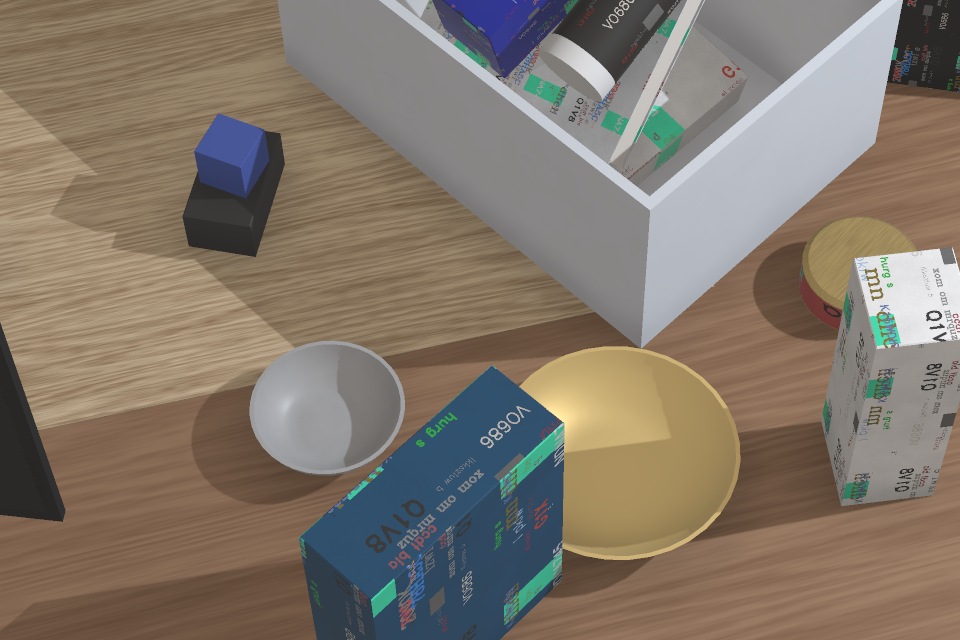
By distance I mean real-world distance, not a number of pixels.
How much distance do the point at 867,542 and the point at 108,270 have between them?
0.586 m

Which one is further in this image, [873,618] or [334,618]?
[873,618]

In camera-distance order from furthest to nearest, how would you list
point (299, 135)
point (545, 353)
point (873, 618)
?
point (299, 135)
point (545, 353)
point (873, 618)

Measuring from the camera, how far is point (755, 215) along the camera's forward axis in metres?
1.712

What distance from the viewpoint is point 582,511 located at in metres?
1.632

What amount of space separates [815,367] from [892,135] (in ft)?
0.723

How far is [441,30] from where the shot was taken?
1.814 meters

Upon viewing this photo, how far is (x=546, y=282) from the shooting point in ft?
5.708

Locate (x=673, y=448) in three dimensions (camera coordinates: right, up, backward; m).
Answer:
(0.135, -0.090, -1.658)

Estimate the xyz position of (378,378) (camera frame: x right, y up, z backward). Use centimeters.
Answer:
(-7.2, -4.1, -167.6)

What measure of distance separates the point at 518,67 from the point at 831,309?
0.296 m

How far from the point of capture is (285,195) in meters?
1.788

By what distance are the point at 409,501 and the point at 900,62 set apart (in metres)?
0.626

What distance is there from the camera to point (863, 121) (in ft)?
5.763

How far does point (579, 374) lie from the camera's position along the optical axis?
1670 mm

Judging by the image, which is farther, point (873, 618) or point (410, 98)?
point (410, 98)

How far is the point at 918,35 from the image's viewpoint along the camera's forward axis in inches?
70.24
